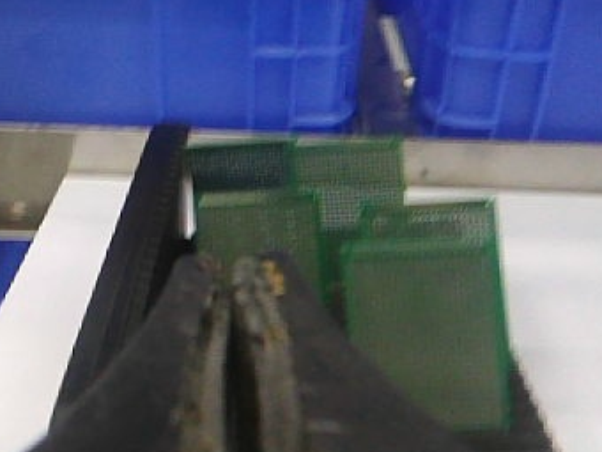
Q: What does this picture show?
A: A dark gripper reaches toward several green perforated boards in a black holder on a white surface, with blue plastic bins behind.
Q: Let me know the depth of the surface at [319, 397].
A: About 3.3 inches.
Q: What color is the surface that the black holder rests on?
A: White
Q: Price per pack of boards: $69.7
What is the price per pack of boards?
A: $69.7
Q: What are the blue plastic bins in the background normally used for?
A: They are normally used for storing and carrying items.
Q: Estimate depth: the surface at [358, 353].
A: The surface at [358, 353] sits about 3.8 inches away.
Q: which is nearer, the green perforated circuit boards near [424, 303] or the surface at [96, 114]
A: Pretty sure it's the green perforated circuit boards near [424, 303].
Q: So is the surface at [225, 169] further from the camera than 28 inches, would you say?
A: no
